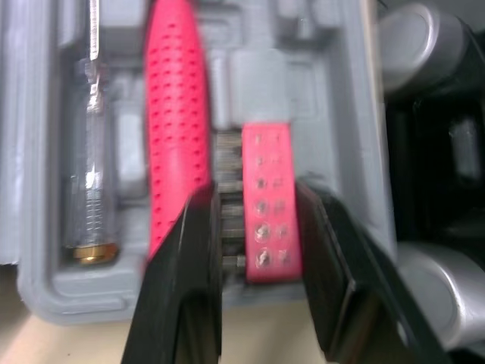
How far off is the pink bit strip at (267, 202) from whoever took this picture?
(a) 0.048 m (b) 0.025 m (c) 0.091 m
c

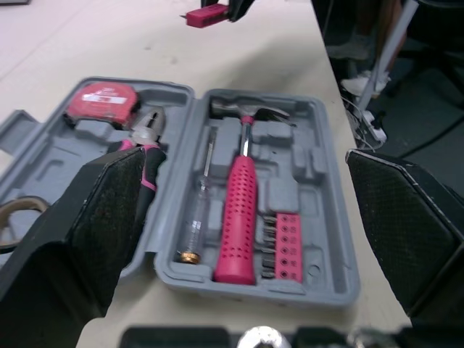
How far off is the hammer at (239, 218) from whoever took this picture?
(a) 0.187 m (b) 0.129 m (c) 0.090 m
a

